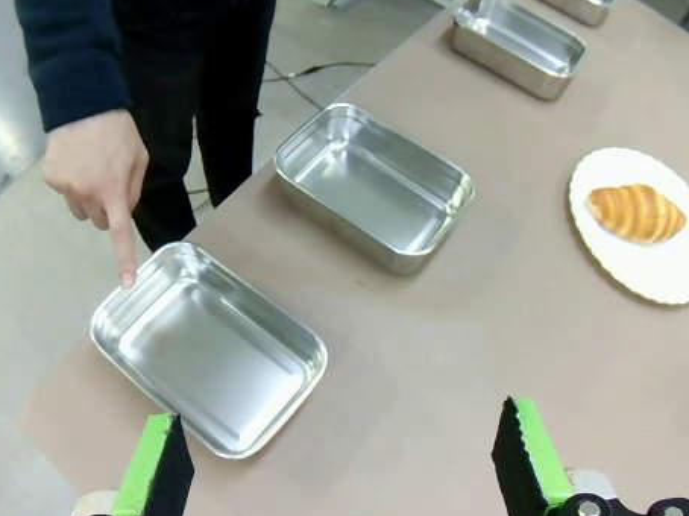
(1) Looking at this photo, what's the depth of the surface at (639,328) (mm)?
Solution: 547
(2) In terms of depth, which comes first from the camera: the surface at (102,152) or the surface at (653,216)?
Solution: surface at (102,152)
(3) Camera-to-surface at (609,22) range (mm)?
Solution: 857
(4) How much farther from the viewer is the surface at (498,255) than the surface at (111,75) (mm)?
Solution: 159
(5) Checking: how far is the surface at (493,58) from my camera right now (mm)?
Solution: 703
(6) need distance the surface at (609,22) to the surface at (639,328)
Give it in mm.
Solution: 609
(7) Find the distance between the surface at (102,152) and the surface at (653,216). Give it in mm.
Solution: 583
